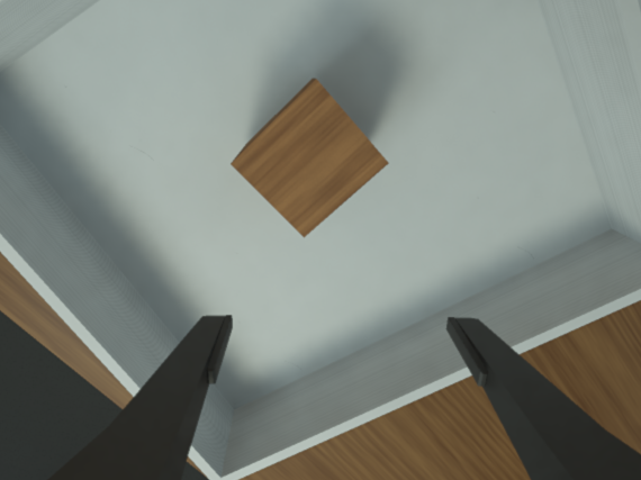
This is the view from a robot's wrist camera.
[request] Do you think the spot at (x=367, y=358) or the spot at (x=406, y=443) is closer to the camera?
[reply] spot at (x=367, y=358)
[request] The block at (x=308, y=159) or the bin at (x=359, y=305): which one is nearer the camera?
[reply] block
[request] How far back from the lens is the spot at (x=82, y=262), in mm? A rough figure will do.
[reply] 252
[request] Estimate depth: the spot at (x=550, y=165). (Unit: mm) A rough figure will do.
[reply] 269
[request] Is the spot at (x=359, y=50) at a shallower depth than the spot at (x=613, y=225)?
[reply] Yes
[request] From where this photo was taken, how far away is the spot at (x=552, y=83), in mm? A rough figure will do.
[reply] 252
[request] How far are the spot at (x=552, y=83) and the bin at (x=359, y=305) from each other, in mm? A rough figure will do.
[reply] 179
